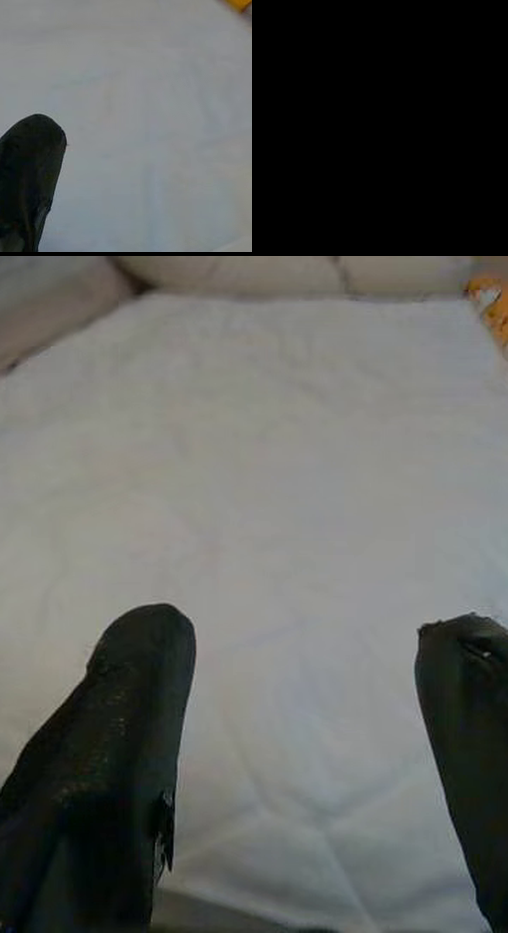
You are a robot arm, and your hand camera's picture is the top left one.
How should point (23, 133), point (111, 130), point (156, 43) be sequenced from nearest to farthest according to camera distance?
1. point (23, 133)
2. point (111, 130)
3. point (156, 43)

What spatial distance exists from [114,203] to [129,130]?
79 millimetres

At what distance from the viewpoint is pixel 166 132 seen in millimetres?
345

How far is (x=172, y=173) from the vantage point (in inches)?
12.27

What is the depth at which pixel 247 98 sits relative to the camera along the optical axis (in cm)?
37.2

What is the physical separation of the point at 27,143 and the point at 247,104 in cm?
32.1

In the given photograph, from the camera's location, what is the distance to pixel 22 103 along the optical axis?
1.273 ft

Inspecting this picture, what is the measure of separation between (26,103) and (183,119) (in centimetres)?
16.8

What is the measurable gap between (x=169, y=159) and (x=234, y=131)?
73 mm

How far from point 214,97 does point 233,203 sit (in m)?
0.130

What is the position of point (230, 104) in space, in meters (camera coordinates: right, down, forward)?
(0.111, -0.023, 0.367)

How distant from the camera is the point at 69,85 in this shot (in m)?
0.404

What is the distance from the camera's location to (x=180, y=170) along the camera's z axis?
31.4cm

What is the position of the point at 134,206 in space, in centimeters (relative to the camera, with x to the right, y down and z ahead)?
(0.7, 6.6, 29.7)

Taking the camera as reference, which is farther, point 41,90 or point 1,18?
point 1,18

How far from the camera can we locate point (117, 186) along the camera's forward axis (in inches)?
12.19

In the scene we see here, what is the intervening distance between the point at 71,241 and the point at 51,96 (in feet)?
0.538

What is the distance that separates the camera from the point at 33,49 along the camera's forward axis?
460mm

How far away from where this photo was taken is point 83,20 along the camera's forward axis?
1.675 ft

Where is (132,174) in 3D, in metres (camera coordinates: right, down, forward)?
(0.006, 0.042, 0.315)

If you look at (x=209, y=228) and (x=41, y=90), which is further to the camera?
(x=41, y=90)

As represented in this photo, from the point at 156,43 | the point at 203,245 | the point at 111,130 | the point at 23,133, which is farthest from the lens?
the point at 156,43

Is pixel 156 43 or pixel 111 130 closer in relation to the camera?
pixel 111 130
